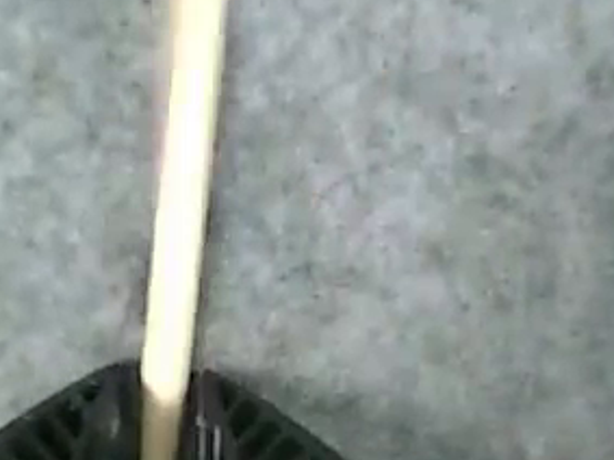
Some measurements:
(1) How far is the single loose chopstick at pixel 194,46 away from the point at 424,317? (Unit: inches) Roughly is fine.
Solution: 2 inches
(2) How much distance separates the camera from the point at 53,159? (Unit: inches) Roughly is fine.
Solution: 5 inches
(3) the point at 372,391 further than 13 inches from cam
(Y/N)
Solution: N
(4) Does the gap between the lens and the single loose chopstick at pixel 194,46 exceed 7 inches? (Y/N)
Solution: N
